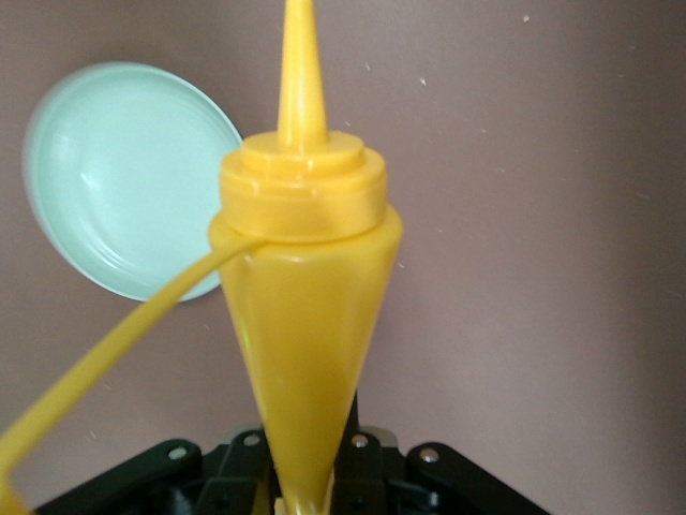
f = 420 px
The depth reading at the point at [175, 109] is 34.5 centimeters.
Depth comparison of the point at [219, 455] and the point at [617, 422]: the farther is the point at [617, 422].
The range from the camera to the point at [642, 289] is 36.8 centimeters.
